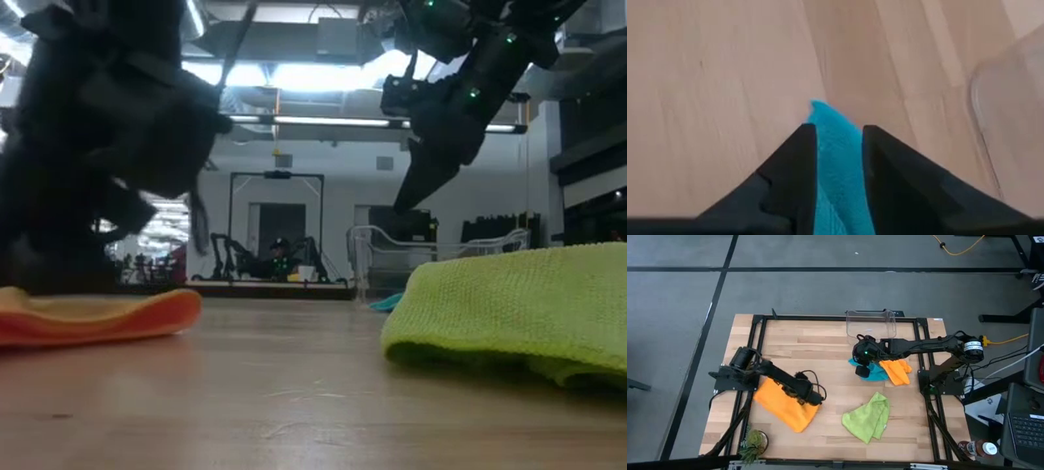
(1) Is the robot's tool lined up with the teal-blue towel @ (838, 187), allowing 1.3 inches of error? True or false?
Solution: false
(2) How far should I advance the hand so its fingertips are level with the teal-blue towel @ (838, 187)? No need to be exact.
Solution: around 3 inches
